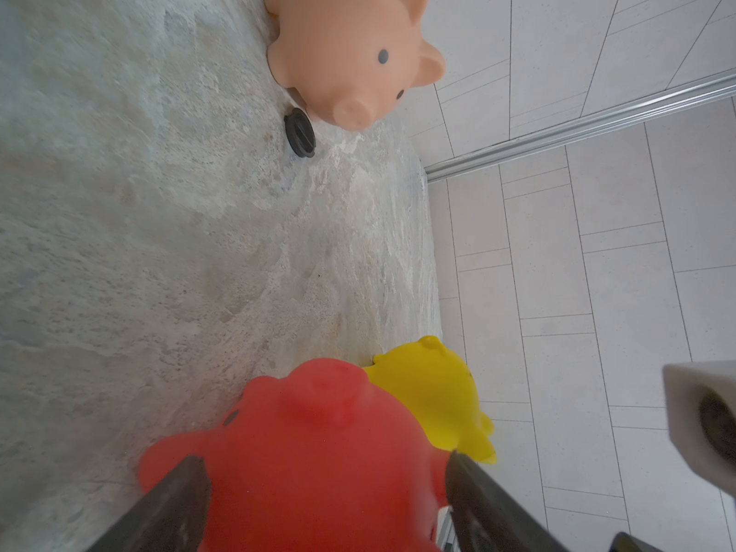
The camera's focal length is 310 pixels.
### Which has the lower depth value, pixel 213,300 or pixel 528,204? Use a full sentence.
Of pixel 528,204 and pixel 213,300, the one nearer the lens is pixel 213,300.

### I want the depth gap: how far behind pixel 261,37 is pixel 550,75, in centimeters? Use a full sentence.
Relative to the camera, pixel 550,75 is deeper than pixel 261,37 by 40.1 cm.

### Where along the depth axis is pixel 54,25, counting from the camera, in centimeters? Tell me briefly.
Along the camera's viewing axis, pixel 54,25 is 9.8 cm out.

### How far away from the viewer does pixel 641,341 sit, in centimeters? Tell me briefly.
Judging by eye, pixel 641,341 is 67.4 cm from the camera.

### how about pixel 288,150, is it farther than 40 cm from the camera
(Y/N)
N.

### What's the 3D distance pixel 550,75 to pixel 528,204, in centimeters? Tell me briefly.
Straight-line distance, pixel 550,75 to pixel 528,204: 25.2 cm.

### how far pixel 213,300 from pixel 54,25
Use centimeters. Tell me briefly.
Straight-line distance, pixel 213,300 to pixel 54,25: 11.1 cm.

